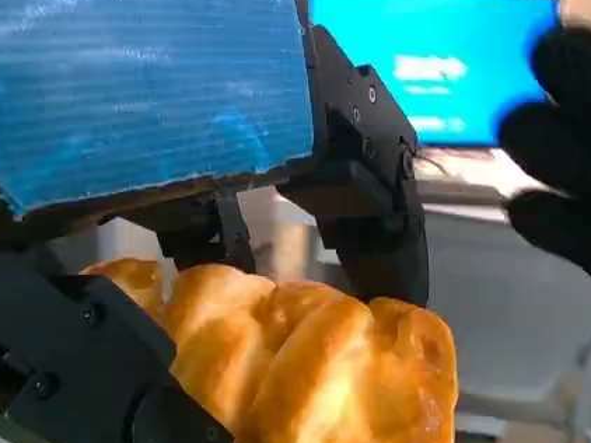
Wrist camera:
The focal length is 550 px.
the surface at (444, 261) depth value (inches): 39.1
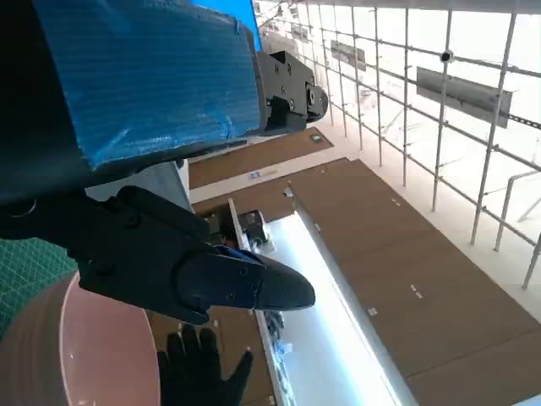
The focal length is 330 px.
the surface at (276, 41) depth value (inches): 225.4
